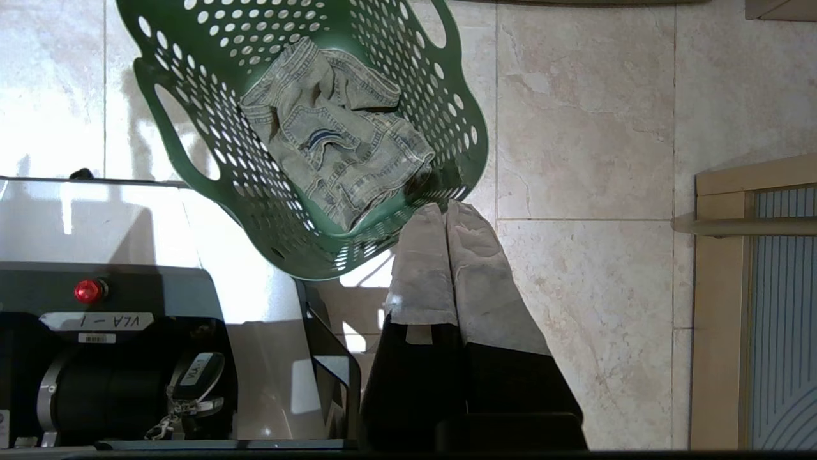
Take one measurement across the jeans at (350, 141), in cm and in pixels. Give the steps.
Physical size ≈ 31.0 cm
Edge pixels: (280, 55), (393, 194)
Size in pixels = √((393 - 280)² + (194 - 55)²) = 179 px
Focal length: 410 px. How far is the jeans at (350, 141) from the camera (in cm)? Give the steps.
Depth = focal length · physical size / size in pixels = 410 · 31.0 / 179 = 71.0 cm
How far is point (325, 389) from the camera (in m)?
0.510
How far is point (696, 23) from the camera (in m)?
0.759
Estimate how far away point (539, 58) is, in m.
0.754
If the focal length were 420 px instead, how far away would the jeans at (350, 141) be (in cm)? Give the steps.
Depth = focal length · physical size / size in pixels = 420 · 31.0 / 179 = 72.7 cm
